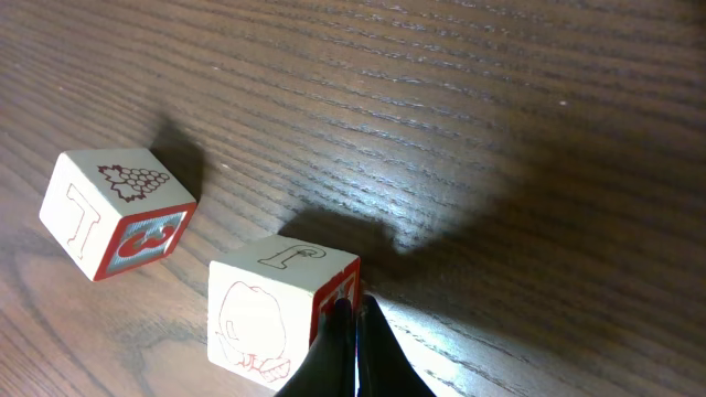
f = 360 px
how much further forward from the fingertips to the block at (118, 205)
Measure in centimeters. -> About 2.1 cm, forward only.
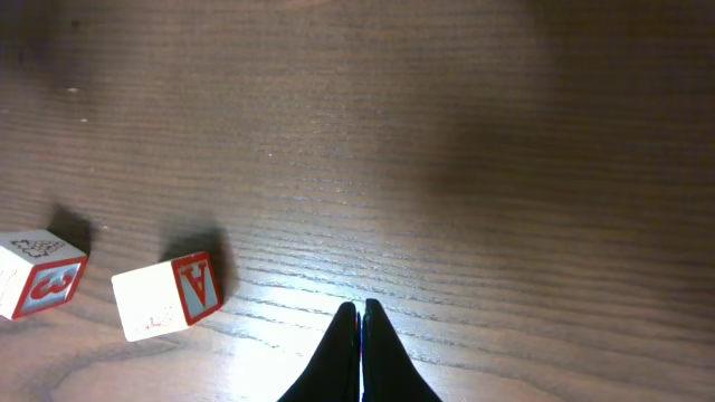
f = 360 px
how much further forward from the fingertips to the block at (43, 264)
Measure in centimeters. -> About 6.8 cm, forward only.
